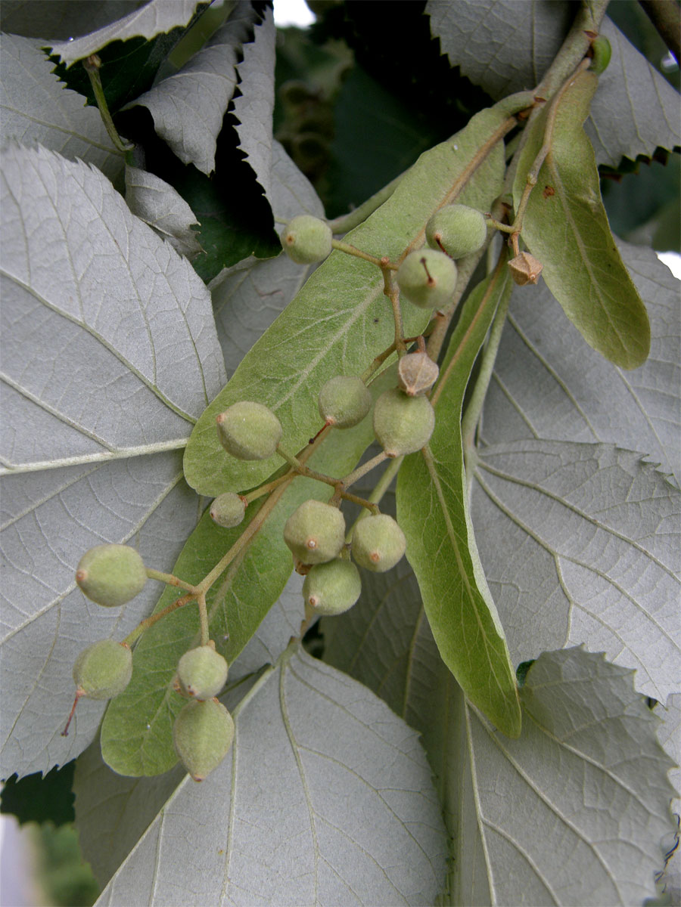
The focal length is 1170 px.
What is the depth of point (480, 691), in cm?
14.8
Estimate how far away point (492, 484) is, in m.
0.18
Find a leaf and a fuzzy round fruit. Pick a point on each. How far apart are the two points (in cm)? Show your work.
Leaf: pixel (455, 532), depth ~ 15.0 cm
Fuzzy round fruit: pixel (203, 736), depth ~ 13.9 cm
Difference in the image plane ~ 3.9 cm
Depth difference = 15.0 - 13.9 = 1.1 cm
Total distance = sqrt(difference in the image plane**2 + depth difference**2) = sqrt(3.9**2 + 1.1**2) = 4.1 cm
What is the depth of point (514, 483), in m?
0.18
